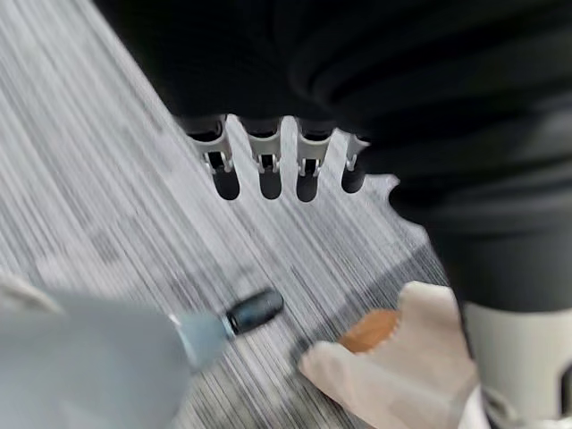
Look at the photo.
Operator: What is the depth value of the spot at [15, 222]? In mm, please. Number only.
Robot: 537
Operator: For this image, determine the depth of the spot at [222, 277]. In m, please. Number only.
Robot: 0.575
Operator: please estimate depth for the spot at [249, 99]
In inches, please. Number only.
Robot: 3.2
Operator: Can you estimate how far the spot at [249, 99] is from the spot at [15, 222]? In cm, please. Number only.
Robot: 70.8
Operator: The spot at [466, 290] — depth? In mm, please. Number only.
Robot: 68
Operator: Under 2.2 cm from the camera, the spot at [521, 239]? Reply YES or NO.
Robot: NO
